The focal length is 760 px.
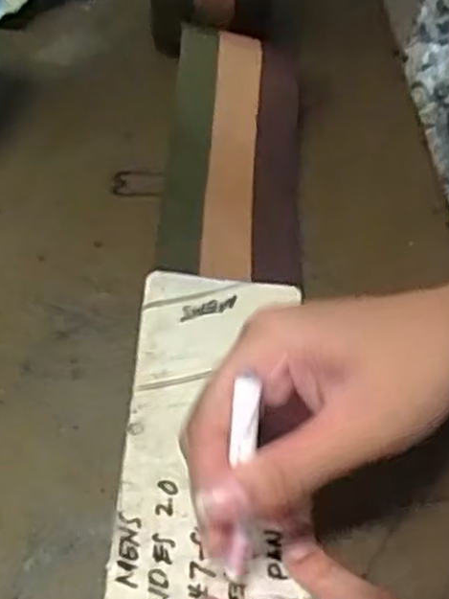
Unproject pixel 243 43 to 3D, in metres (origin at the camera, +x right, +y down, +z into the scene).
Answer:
(0.012, -0.157, 0.502)

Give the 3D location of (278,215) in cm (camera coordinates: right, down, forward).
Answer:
(3.0, -4.6, 43.9)

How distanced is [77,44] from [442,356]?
47.2 centimetres

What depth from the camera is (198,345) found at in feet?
1.15

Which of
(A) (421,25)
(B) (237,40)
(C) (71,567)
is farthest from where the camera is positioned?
(A) (421,25)

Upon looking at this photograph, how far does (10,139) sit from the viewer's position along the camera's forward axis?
0.50 metres

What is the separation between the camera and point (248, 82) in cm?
49.2

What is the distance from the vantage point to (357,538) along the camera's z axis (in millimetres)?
293

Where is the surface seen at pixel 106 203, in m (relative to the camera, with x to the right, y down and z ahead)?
(-0.067, -0.053, 0.443)

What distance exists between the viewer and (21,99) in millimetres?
533

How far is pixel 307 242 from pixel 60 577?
0.23 metres

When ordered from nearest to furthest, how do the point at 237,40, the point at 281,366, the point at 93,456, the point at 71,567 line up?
the point at 281,366 < the point at 71,567 < the point at 93,456 < the point at 237,40

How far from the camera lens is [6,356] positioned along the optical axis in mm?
352

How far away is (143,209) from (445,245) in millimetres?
170

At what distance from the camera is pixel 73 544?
0.920 feet

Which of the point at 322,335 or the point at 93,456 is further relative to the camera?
the point at 93,456

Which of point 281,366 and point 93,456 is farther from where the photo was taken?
point 93,456

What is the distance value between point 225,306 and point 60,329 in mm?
79

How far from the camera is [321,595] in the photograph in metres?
0.26

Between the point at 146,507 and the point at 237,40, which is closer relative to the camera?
the point at 146,507

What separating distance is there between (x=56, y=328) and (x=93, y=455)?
0.08 m

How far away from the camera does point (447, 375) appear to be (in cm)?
25.2

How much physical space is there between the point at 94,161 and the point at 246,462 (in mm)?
282
